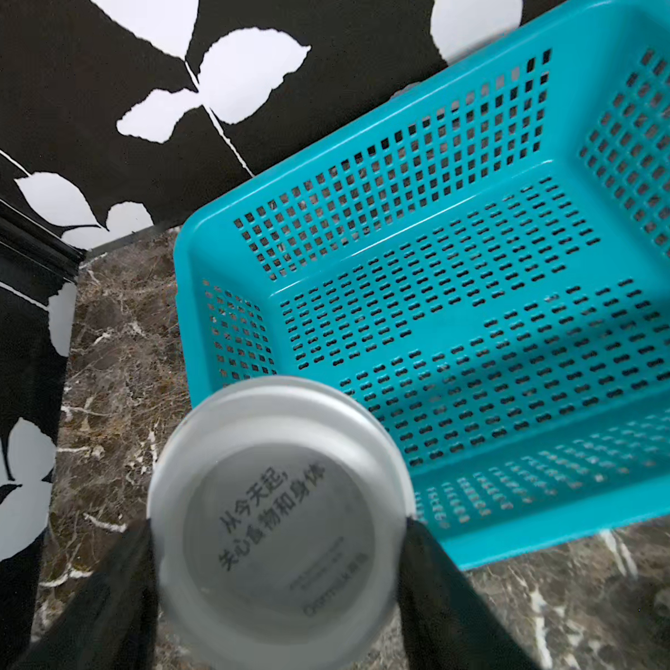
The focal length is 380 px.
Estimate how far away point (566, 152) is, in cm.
30.1
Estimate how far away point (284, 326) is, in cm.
35.9
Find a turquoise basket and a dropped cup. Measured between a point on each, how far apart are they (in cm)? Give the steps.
Turquoise basket: at (537, 259), depth ≈ 29.5 cm
Dropped cup: at (280, 492), depth ≈ 9.2 cm
Gap across the image ≈ 22.0 cm
Depth gap = 29.5 − 9.2 = 20.3 cm
Straight-line distance = √(gap across the image² + depth gap²) = √(22.0² + 20.3²) = 29.9 cm
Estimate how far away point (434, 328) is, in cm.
30.6
